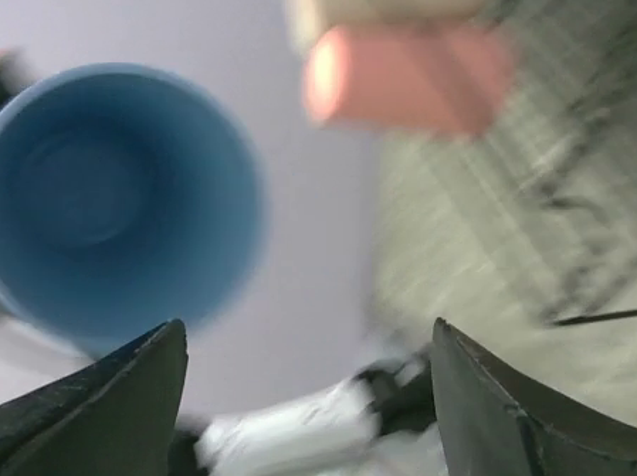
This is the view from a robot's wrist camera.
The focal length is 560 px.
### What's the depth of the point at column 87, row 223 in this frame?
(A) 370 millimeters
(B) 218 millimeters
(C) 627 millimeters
B

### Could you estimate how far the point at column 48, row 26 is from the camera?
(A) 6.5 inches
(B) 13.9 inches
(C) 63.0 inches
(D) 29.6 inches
D

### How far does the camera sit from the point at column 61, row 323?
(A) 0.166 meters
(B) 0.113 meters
A

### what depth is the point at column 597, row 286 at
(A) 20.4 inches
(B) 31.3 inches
A

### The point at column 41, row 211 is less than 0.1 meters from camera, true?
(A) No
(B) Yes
A

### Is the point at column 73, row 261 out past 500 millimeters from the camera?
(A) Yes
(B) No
B

